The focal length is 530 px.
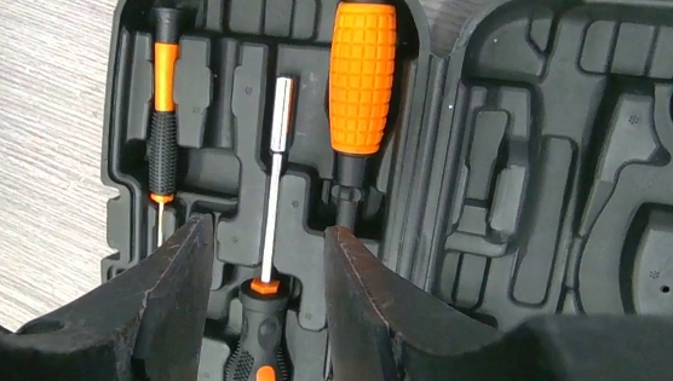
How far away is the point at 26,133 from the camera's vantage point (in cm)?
28.8

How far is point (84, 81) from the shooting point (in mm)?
273

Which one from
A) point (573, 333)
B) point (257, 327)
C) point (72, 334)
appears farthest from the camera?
point (257, 327)

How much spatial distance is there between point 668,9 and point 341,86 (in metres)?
0.118

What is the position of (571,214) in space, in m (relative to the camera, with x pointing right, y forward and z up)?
(0.101, 0.240, -0.010)

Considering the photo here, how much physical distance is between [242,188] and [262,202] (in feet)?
0.038

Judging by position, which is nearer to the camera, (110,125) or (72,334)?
(72,334)

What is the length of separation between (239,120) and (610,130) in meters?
0.155

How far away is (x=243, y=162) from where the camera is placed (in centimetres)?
24.2

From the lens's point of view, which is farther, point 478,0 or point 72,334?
point 478,0

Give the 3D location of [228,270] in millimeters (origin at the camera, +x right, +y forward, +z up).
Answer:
(-56, 266, -41)

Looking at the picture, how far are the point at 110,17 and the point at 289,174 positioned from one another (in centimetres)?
13.0

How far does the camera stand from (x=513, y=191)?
0.223 meters

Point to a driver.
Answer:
(277, 172)

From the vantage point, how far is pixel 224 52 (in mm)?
235

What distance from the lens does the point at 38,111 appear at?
0.283 metres

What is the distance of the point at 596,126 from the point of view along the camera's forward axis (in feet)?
0.746

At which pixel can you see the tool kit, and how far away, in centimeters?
[121,105], 24.1 centimeters

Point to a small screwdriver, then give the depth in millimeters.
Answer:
(161, 125), 243 millimeters

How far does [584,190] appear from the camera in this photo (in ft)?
0.764
